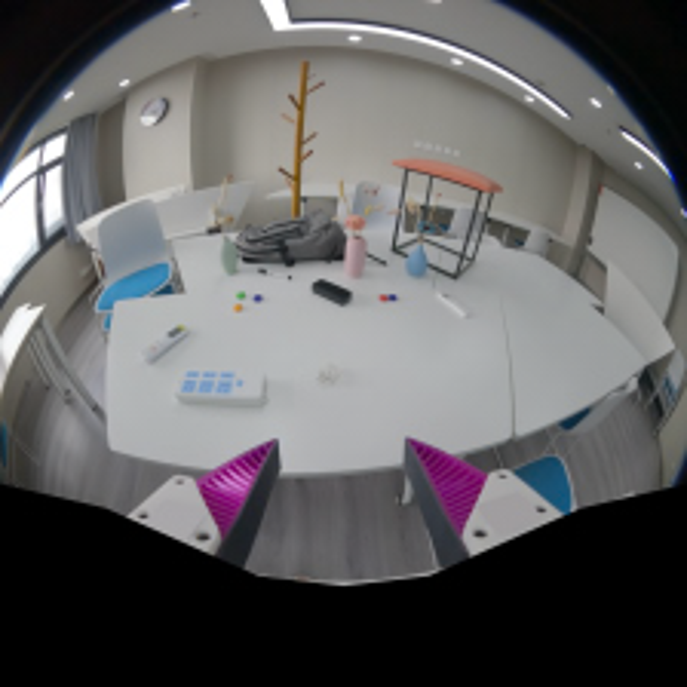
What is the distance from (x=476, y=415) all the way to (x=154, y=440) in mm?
741

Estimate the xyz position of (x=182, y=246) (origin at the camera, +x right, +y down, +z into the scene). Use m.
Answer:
(-0.879, -0.521, 1.199)

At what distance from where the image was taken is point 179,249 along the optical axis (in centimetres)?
116.9

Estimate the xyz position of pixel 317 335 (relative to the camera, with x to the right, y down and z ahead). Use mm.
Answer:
(-73, -18, 736)

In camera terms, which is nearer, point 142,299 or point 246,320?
point 246,320

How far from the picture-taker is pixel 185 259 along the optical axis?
3.545 feet

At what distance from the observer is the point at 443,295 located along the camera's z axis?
0.943 metres

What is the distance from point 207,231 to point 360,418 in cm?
174.6

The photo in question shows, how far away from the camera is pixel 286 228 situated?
1020mm

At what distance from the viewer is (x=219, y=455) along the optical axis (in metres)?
0.452

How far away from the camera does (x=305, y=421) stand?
0.536 m

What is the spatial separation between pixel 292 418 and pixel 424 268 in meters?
0.808

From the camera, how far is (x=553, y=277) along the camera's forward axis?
139.7 centimetres

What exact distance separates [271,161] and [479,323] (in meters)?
2.783

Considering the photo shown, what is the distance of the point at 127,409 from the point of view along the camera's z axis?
1.571 ft

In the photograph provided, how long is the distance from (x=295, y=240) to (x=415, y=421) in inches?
31.99

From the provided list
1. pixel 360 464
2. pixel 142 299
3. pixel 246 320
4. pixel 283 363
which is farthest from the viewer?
pixel 142 299

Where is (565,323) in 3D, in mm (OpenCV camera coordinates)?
(1068, -91, 948)

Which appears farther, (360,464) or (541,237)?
(541,237)

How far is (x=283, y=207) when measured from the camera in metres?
2.786

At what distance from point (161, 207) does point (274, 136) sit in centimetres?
159.1

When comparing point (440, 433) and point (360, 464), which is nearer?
point (360, 464)

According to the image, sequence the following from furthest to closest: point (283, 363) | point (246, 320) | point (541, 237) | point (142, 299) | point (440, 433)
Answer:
point (541, 237) > point (142, 299) > point (246, 320) > point (283, 363) > point (440, 433)
